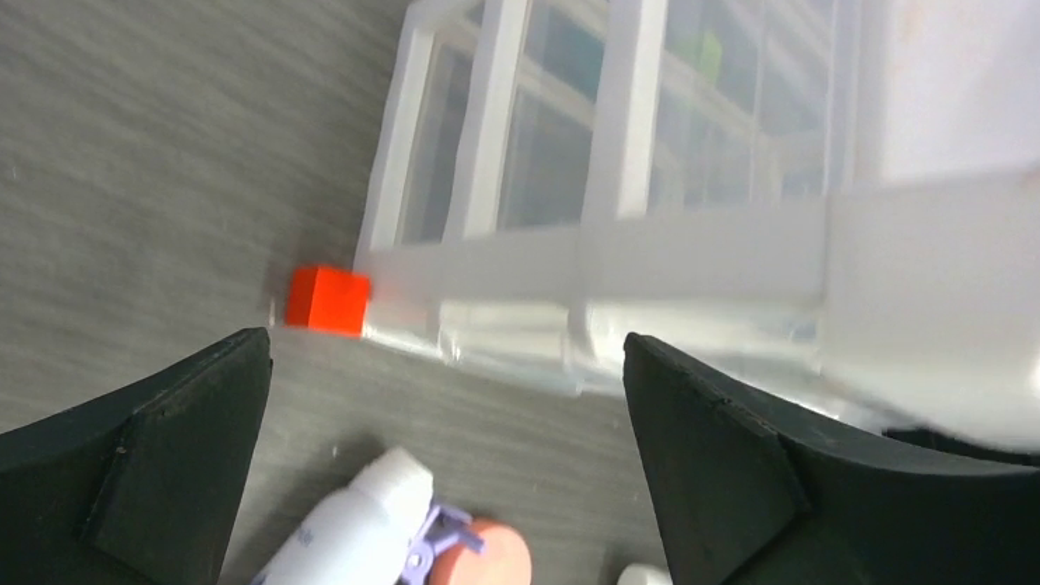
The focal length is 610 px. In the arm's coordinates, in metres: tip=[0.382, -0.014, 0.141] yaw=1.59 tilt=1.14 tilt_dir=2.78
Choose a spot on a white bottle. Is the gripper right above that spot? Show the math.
White bottle: pixel (338, 564)
Going straight down, the gripper lands at: (259, 348)
Offset right in the picture ≈ 0.019 m
Offset up in the picture ≈ -0.078 m
Picture right, in the arm's axes = (cos(yaw), sin(yaw)) = (cos(1.59), sin(1.59)) = (-0.019, 1.000)
Picture up, in the arm's axes = (-sin(yaw), cos(yaw)) = (-1.000, -0.019)
Move = offset right × picture right + offset up × picture up = 0.019 × (-0.019, 1.000) + (-0.078) × (-1.000, -0.019) = (0.078, 0.020) m
Goal = tip + move = (0.382, -0.014) + (0.078, 0.020) = (0.460, 0.006) m
Length of the move = √(0.078² + 0.020²) = 0.081 m
Lined up (within 0.02 m)? 0.081 ≥ 0.02, so no
